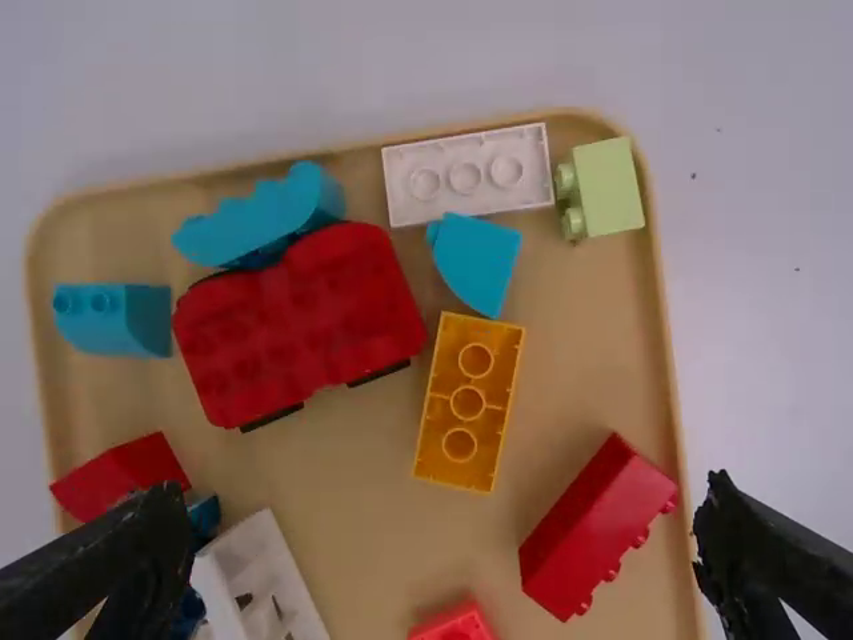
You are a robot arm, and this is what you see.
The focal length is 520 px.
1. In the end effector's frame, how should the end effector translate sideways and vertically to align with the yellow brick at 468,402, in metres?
You'd move 0.011 metres right and 0.042 metres down.
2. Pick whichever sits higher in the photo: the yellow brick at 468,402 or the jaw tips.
In the photo, the yellow brick at 468,402 appears higher than the jaw tips.
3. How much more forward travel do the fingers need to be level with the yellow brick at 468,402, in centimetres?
The yellow brick at 468,402: 9.6 centimetres.
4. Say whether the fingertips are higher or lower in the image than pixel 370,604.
The fingertips are higher in the image.
